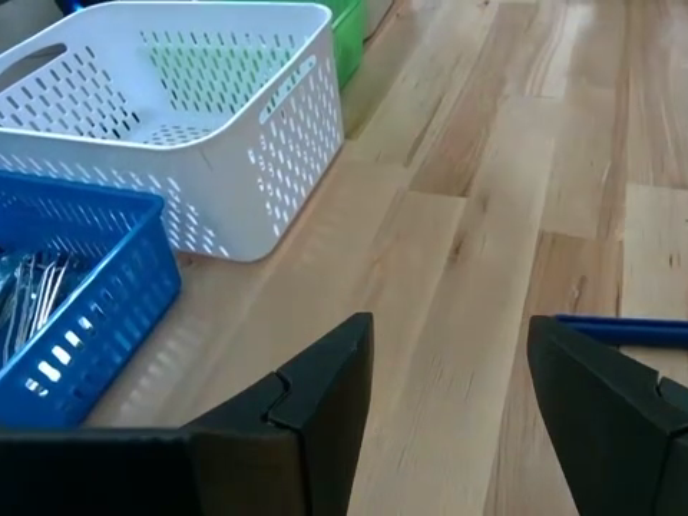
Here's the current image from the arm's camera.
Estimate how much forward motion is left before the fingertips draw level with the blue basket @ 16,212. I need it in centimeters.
Roughly 16.2cm.
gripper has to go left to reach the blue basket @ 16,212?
Yes.
